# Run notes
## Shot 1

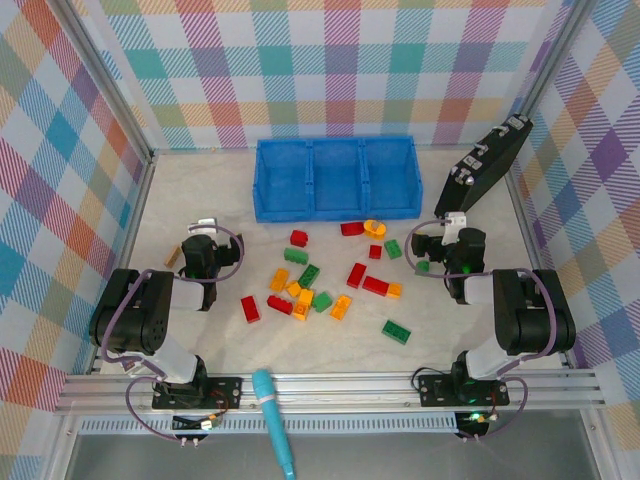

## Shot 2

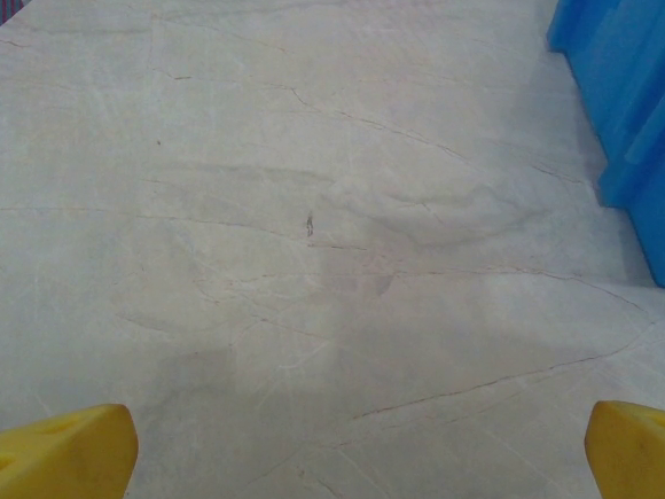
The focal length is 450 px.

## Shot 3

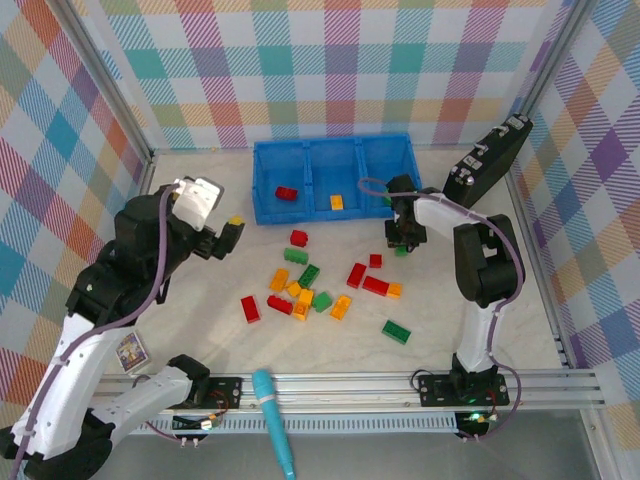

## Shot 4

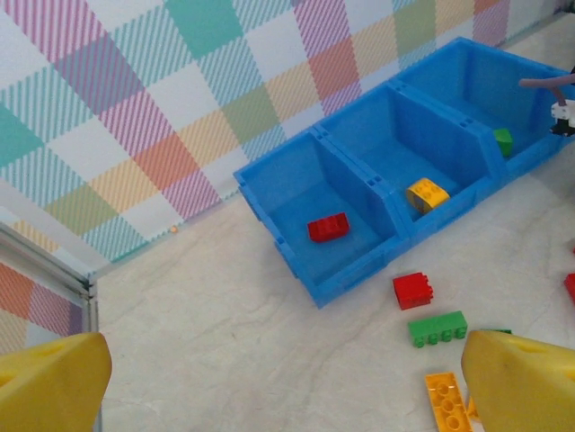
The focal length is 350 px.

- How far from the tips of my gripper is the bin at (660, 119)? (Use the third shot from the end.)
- approx. 15 centimetres
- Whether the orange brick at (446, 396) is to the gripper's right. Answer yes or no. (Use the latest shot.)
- yes
